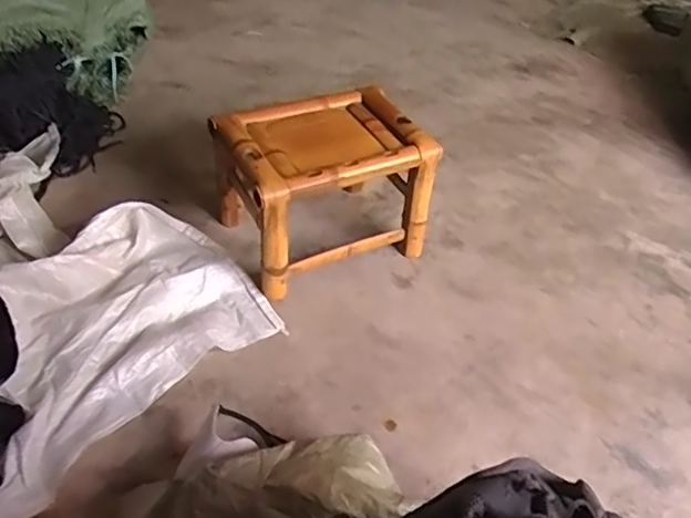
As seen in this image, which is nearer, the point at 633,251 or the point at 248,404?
the point at 248,404

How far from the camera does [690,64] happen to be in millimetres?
1915

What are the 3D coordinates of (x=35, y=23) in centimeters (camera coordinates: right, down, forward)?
(-74.5, -56.7, 148.4)

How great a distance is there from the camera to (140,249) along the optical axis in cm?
123.1

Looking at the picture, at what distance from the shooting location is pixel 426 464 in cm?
88.5

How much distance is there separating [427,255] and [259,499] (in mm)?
716

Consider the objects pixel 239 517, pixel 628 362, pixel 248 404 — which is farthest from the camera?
pixel 628 362

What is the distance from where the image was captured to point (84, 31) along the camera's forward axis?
169.3 centimetres

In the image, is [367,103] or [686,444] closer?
[686,444]

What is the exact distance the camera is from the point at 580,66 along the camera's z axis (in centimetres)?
215.8

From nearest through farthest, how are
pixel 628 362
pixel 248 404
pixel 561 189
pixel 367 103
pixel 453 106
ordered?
pixel 248 404 → pixel 628 362 → pixel 367 103 → pixel 561 189 → pixel 453 106

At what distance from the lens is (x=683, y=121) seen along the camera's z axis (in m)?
1.892

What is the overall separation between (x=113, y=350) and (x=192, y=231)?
0.317m

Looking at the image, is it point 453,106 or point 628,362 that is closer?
point 628,362

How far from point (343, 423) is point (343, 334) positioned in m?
0.200

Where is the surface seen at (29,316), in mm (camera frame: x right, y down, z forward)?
(-551, 99, 1075)

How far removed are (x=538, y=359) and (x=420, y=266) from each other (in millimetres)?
308

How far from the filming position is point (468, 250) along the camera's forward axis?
1358 millimetres

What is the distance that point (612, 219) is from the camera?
1471mm

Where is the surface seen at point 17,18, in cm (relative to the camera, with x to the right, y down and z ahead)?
(-76.3, -56.0, 143.2)

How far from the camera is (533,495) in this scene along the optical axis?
0.543 m

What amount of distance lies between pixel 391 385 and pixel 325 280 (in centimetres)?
26.3

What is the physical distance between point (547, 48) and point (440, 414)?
1.718 metres
